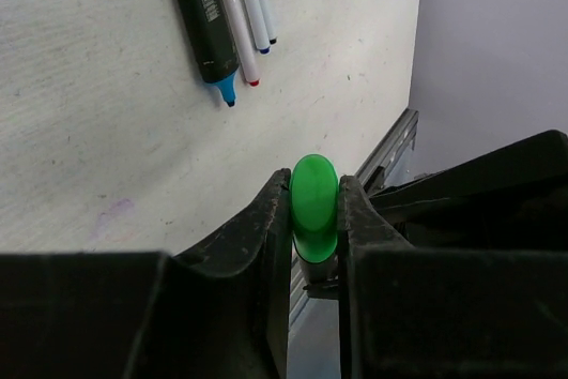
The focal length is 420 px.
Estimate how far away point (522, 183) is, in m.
0.183
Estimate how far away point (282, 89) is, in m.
0.350
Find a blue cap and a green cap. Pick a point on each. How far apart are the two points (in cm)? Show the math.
Blue cap: pixel (225, 86), depth ≈ 26.1 cm
Green cap: pixel (315, 179), depth ≈ 12.9 cm
Gap across the image ≈ 7.6 cm
Depth gap = 26.1 − 12.9 = 13.2 cm
Total distance = √(gap across the image² + depth gap²) = √(7.6² + 13.2²) = 15.2 cm
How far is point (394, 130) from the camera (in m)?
0.736
